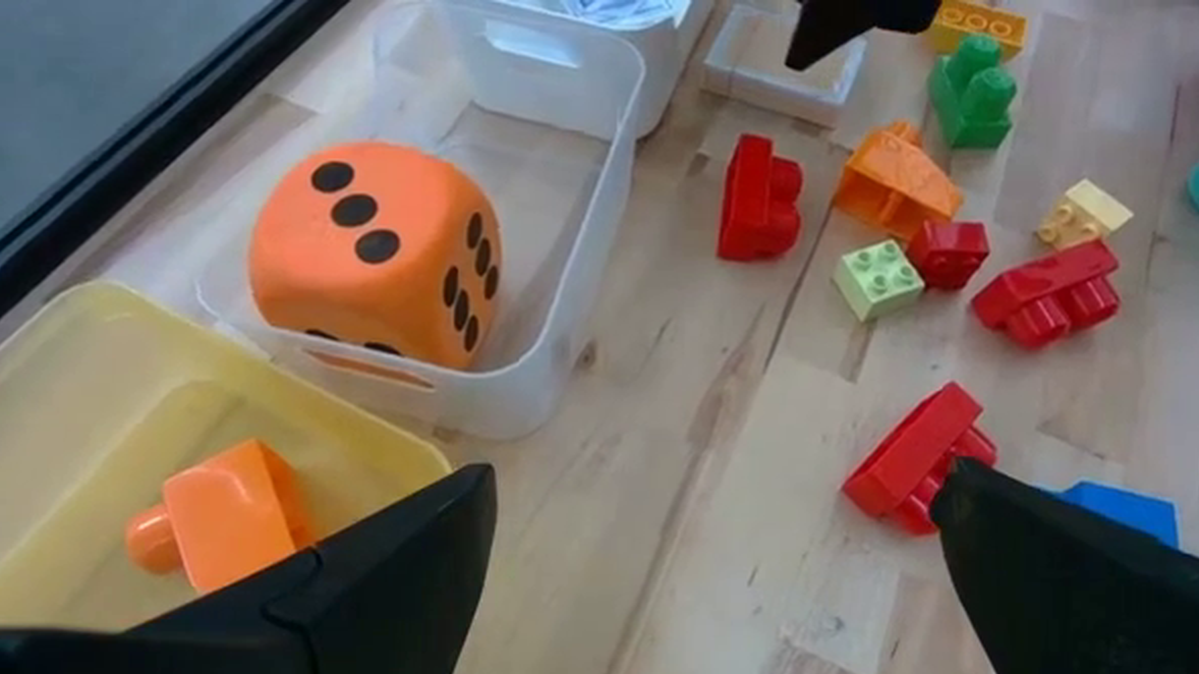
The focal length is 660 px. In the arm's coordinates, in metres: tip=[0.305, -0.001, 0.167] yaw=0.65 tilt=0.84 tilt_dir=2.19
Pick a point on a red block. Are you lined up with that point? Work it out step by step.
Red block: pixel (764, 176)
Going straight down, the gripper lands at: (663, 628)
Gap right in the picture: about 0.052 m
Gap up in the picture: about 0.222 m
Picture right, in the arm's axes = (cos(yaw), sin(yaw)) = (cos(0.65), sin(0.65)) = (0.796, 0.605)
Picture up, in the arm's axes = (-sin(yaw), cos(yaw)) = (-0.605, 0.796)
Move = gap right * picture right + gap up * picture up = 0.052 * (0.796, 0.605) + 0.222 * (-0.605, 0.796) = (-0.093, 0.208) m
New position = tip + move = (0.305, -0.001) + (-0.093, 0.208) = (0.212, 0.207) m
Distance to move = sqrt((-0.093)^2 + 0.208^2) = 0.228 m
Lined up (within 0.02 m)? 0.228 >= 0.02, so no
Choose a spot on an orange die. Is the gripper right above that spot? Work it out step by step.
Orange die: pixel (375, 237)
Going straight down, the gripper lands at: (663, 628)
Gap right in the picture: about -0.116 m
Gap up in the picture: about 0.132 m
Picture right, in the arm's axes = (cos(yaw), sin(yaw)) = (cos(0.65), sin(0.65)) = (0.796, 0.605)
Picture up, in the arm's axes = (-sin(yaw), cos(yaw)) = (-0.605, 0.796)
Move = gap right * picture right + gap up * picture up = -0.116 * (0.796, 0.605) + 0.132 * (-0.605, 0.796) = (-0.172, 0.035) m
New position = tip + move = (0.305, -0.001) + (-0.172, 0.035) = (0.133, 0.034) m
Distance to move = sqrt((-0.172)^2 + 0.035^2) = 0.176 m
Lined up (within 0.02 m)? 0.176 >= 0.02, so no
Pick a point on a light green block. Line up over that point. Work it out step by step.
Light green block: pixel (878, 277)
Going straight down, the gripper lands at: (663, 628)
Gap right in the picture: about 0.108 m
Gap up in the picture: about 0.165 m
Picture right, in the arm's axes = (cos(yaw), sin(yaw)) = (cos(0.65), sin(0.65)) = (0.796, 0.605)
Picture up, in the arm's axes = (-sin(yaw), cos(yaw)) = (-0.605, 0.796)
Move = gap right * picture right + gap up * picture up = 0.108 * (0.796, 0.605) + 0.165 * (-0.605, 0.796) = (-0.014, 0.197) m
New position = tip + move = (0.305, -0.001) + (-0.014, 0.197) = (0.291, 0.196) m
Distance to move = sqrt((-0.014)^2 + 0.197^2) = 0.197 m
Lined up to begin with (within 0.02 m)? 0.197 >= 0.02, so no
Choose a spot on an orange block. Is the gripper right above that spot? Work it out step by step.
Orange block: pixel (896, 192)
Going straight down, the gripper lands at: (663, 628)
Gap right in the picture: about 0.123 m
Gap up in the picture: about 0.215 m
Picture right, in the arm's axes = (cos(yaw), sin(yaw)) = (cos(0.65), sin(0.65)) = (0.796, 0.605)
Picture up, in the arm's axes = (-sin(yaw), cos(yaw)) = (-0.605, 0.796)
Move = gap right * picture right + gap up * picture up = 0.123 * (0.796, 0.605) + 0.215 * (-0.605, 0.796) = (-0.032, 0.246) m
New position = tip + move = (0.305, -0.001) + (-0.032, 0.246) = (0.273, 0.245) m
Distance to move = sqrt((-0.032)^2 + 0.246^2) = 0.248 m
Lined up (within 0.02 m)? 0.248 >= 0.02, so no
